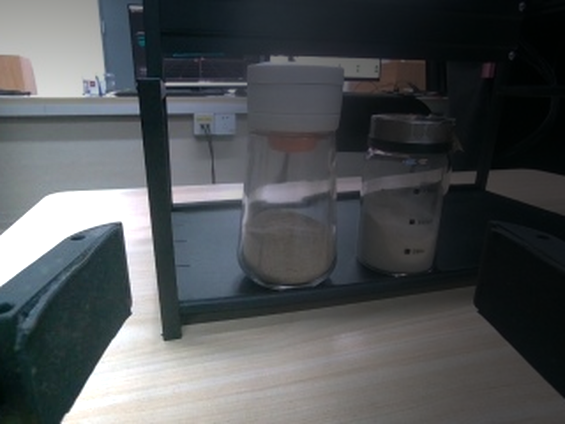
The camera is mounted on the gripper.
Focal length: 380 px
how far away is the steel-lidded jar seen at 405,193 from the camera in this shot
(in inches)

11.8 in

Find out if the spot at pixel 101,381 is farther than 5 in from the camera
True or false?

True

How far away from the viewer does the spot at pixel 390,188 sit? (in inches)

12.0 in

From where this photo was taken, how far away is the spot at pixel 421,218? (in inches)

12.2 in

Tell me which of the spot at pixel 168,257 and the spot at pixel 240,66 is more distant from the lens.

The spot at pixel 240,66

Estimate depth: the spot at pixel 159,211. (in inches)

8.9 in

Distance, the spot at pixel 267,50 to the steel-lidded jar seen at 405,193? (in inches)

8.7 in

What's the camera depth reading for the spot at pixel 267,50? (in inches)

16.1 in

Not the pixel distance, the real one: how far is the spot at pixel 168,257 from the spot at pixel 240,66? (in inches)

78.9 in

